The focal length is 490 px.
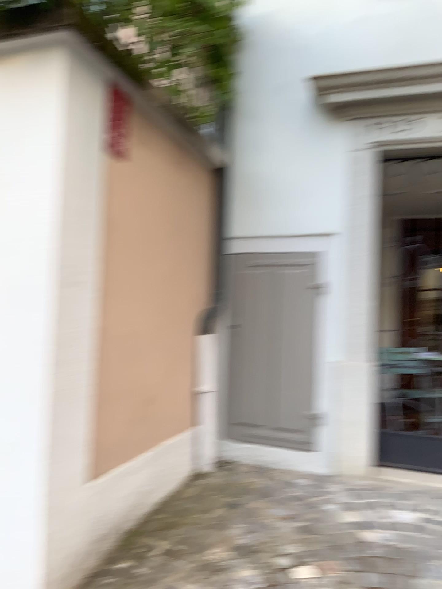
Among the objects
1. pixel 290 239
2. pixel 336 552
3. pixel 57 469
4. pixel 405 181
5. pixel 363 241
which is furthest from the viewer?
pixel 405 181

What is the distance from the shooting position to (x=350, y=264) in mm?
3074

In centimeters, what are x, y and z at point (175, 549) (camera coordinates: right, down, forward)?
(-20, 115, 215)

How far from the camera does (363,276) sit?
302cm

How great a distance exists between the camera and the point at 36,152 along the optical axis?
6.13ft

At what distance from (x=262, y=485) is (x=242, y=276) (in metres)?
1.34

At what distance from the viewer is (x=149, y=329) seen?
2322 millimetres

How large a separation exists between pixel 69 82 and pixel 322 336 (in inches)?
81.5

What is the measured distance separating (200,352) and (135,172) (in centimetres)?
117

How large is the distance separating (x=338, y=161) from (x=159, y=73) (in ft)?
4.74

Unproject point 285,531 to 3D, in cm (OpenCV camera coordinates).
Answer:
(31, 114, 230)

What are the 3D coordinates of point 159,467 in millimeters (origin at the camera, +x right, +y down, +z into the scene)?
(-303, 885, 2432)

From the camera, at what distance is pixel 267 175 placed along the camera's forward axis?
11.0 feet

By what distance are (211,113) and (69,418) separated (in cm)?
189

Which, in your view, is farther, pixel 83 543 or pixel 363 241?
pixel 363 241

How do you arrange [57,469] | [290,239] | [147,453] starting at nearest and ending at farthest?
[57,469] → [147,453] → [290,239]

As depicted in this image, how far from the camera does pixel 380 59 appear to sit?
10.1ft

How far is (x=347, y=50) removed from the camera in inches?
124

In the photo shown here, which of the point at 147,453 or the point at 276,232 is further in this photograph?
the point at 276,232

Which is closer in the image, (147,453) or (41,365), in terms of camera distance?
(41,365)

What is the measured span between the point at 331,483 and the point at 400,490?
0.37 m

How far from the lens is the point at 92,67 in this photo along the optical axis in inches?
72.1

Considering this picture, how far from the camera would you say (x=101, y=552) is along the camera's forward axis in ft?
6.42
